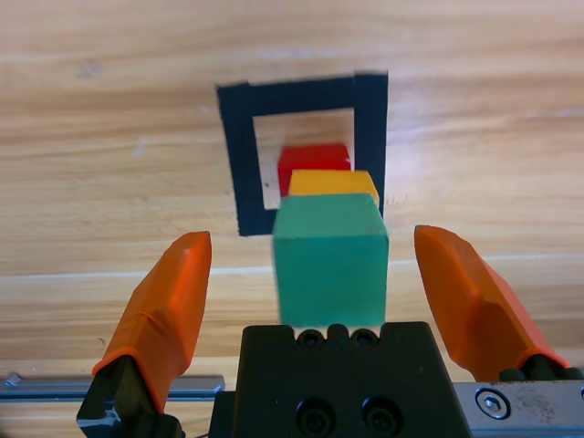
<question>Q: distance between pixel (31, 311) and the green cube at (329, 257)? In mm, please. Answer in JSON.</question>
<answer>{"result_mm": 308}</answer>
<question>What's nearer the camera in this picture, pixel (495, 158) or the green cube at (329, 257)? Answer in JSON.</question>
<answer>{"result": "green cube at (329, 257)"}</answer>
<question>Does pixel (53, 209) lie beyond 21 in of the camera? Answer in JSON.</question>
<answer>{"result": false}</answer>
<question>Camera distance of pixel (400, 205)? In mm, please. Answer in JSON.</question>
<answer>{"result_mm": 244}</answer>
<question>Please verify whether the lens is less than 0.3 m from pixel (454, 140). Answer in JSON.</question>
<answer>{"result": true}</answer>
